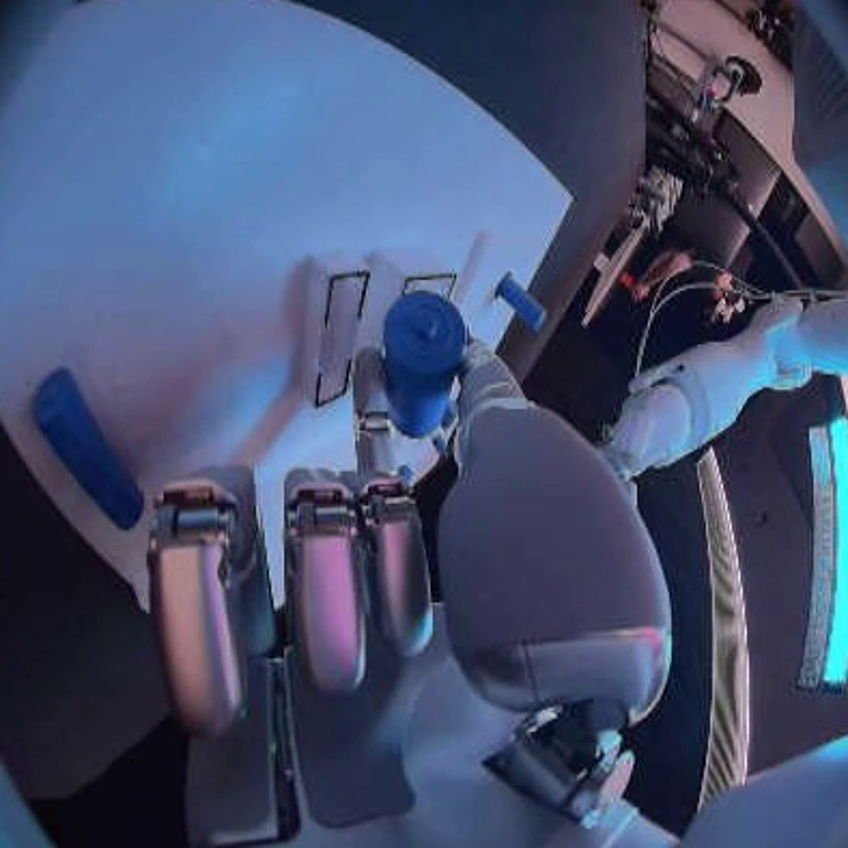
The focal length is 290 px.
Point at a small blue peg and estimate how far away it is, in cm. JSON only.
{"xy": [519, 306], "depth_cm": 21.8}
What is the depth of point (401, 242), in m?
0.124
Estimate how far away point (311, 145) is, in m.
0.067
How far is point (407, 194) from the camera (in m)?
0.108
